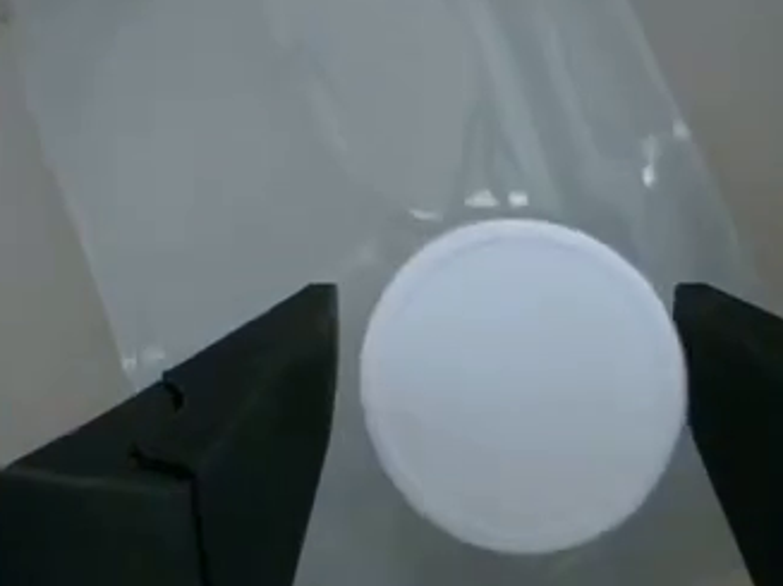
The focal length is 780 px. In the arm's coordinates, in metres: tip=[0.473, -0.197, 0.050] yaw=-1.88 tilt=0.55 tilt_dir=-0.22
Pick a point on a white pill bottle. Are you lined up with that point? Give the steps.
White pill bottle: pixel (525, 381)
Where the gripper would land: (502, 311)
Offset right in the picture ≈ 0.001 m
Offset up in the picture ≈ -0.008 m
Picture right, in the arm's axes = (cos(yaw), sin(yaw)) = (cos(-1.88), sin(-1.88)) = (-0.304, -0.953)
Picture up, in the arm's axes = (-sin(yaw), cos(yaw)) = (0.953, -0.304)
Move = offset right · picture right + offset up · picture up = 0.001 · (-0.304, -0.953) + (-0.008) · (0.953, -0.304) = (-0.008, 0.001) m
Goal = tip + move = (0.473, -0.197) + (-0.008, 0.001) = (0.465, -0.196) m
Distance to move = √((-0.008)² + 0.001²) = 0.008 m
Lined up (within 0.02 m)? 0.008 < 0.02, so yes
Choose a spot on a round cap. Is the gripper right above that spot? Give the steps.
Round cap: pixel (374, 393)
Where the gripper would land: (502, 311)
Offset right in the picture ≈ -0.016 m
Offset up in the picture ≈ -0.009 m
Picture right, in the arm's axes = (cos(yaw), sin(yaw)) = (cos(-1.88), sin(-1.88)) = (-0.304, -0.953)
Picture up, in the arm's axes = (-sin(yaw), cos(yaw)) = (0.953, -0.304)
Move = offset right · picture right + offset up · picture up = -0.016 · (-0.304, -0.953) + (-0.009) · (0.953, -0.304) = (-0.004, 0.018) m
Goal = tip + move = (0.473, -0.197) + (-0.004, 0.018) = (0.469, -0.179) m
Distance to move = √((-0.004)² + 0.018²) = 0.018 m
Lined up (within 0.02 m)? 0.018 < 0.02, so yes
